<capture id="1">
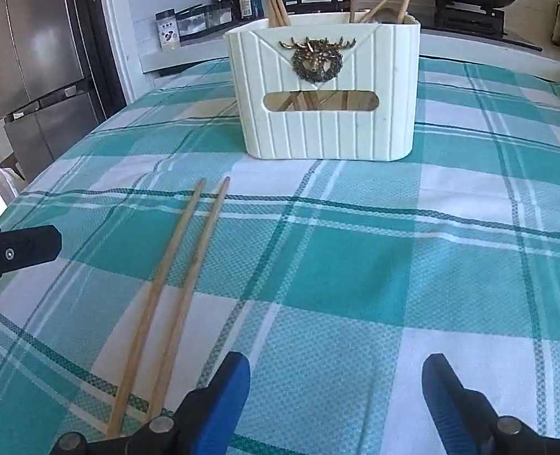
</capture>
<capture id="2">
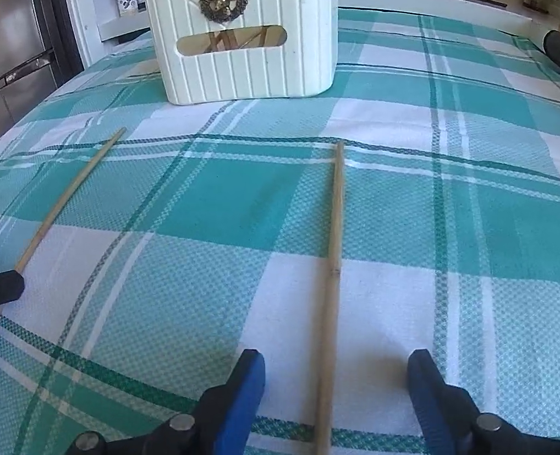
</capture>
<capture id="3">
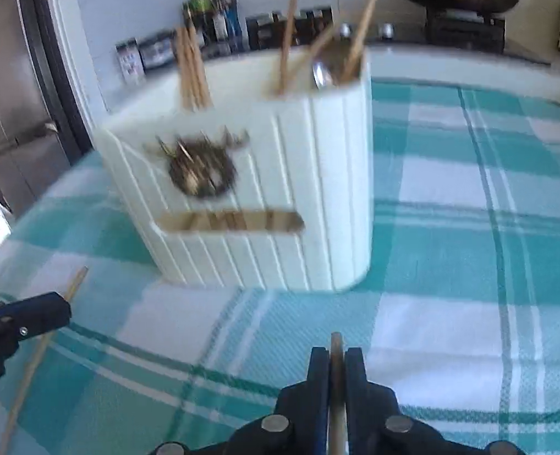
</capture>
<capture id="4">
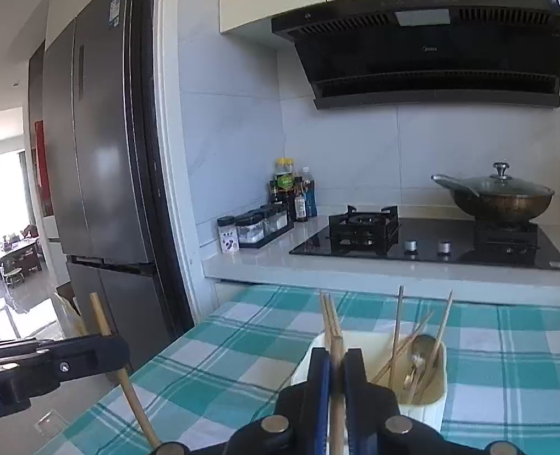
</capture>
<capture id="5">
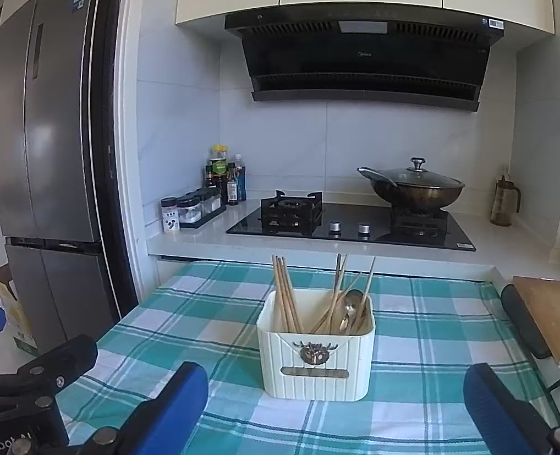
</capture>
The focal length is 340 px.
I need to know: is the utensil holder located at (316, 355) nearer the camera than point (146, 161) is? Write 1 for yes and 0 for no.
1

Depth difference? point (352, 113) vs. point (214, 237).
28.0 centimetres.

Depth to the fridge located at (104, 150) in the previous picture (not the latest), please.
104.9 centimetres.

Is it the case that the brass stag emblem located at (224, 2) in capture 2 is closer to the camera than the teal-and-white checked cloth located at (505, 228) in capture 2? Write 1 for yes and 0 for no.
0

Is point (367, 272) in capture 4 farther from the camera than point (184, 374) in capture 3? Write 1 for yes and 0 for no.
1

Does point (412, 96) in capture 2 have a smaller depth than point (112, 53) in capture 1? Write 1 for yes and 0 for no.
1

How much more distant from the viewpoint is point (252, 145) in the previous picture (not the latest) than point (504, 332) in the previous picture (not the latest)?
70.6 centimetres.

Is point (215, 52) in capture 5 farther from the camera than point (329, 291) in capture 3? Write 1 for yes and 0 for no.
1

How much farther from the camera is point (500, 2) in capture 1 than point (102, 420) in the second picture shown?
47.0 centimetres.

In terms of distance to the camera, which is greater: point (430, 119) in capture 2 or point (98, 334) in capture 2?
Point (430, 119) in capture 2.

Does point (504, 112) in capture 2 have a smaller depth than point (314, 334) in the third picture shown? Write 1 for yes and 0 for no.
0

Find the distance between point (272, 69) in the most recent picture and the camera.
118.8 centimetres.

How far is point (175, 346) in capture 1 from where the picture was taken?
17.7 centimetres.

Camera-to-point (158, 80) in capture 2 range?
37.2 centimetres.

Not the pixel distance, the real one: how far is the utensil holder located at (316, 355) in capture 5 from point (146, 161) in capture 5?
84.1 centimetres.

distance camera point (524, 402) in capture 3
12.2 centimetres.

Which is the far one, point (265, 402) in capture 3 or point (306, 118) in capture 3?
Point (265, 402) in capture 3.

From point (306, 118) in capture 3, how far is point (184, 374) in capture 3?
15.5 centimetres.

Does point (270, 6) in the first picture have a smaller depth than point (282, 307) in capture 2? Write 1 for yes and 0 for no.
0

